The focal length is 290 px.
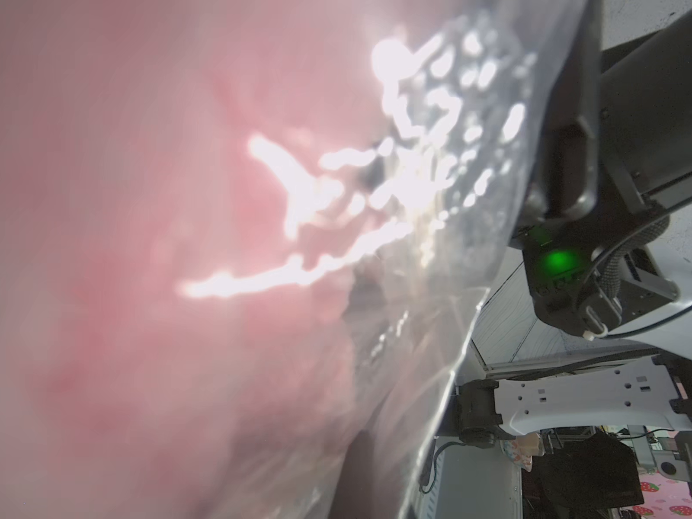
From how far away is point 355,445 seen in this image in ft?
0.27

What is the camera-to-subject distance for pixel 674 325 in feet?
0.69

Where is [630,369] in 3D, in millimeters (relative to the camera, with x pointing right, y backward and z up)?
(337, -326, -122)

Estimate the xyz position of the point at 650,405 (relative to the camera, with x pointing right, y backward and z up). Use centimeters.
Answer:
(33.7, -30.2, -15.1)

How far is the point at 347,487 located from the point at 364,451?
1.3 cm

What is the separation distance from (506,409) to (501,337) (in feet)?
1.34

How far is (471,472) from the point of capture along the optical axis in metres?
0.59

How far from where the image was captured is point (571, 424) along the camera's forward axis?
35.4cm

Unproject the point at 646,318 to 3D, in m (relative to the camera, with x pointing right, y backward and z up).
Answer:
(0.229, -0.210, -0.042)

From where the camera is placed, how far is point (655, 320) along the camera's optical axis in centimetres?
21.0

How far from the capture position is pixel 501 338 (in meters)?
0.76

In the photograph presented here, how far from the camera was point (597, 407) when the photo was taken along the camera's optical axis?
1.092ft

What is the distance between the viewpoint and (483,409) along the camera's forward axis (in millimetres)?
416

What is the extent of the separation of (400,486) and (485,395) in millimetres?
426

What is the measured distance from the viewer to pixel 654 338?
0.736ft
